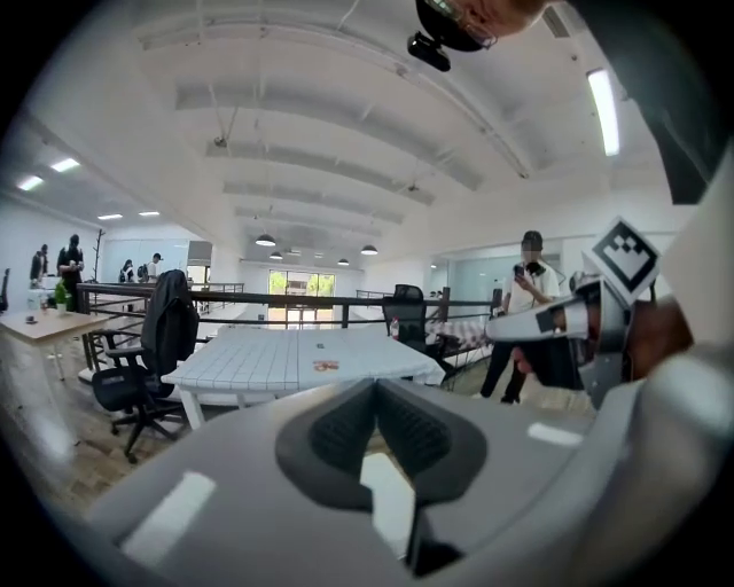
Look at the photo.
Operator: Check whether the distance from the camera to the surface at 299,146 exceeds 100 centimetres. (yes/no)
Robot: yes
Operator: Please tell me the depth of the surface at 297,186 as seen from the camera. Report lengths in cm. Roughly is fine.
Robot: about 360 centimetres
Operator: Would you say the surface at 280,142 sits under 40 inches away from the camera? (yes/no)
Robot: no
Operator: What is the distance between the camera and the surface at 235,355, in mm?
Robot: about 667 millimetres
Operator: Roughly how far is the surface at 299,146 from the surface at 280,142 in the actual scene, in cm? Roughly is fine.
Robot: about 35 centimetres
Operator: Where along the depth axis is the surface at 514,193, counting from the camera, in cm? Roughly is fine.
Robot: about 239 centimetres
